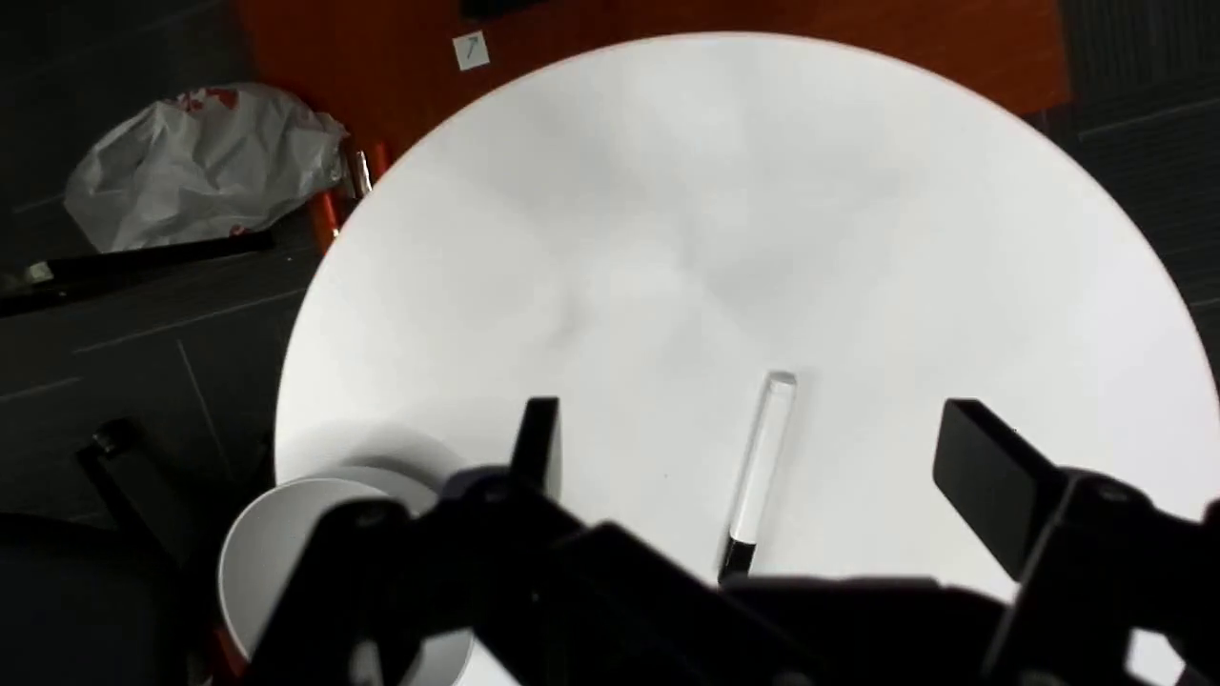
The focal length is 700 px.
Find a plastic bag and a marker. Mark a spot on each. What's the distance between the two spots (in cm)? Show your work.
Plastic bag: pixel (213, 163), depth ≈ 102.8 cm
Marker: pixel (773, 413), depth ≈ 42.9 cm
Gap in the image plane ≈ 75.3 cm
Depth gap = 102.8 - 42.9 = 59.9 cm
Straight-line distance = √(gap in the image plane² + depth gap²) = √(75.3² + 59.9²) = 96.2 cm
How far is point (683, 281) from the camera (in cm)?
42.1
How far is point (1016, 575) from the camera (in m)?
0.13
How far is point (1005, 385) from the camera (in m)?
0.41
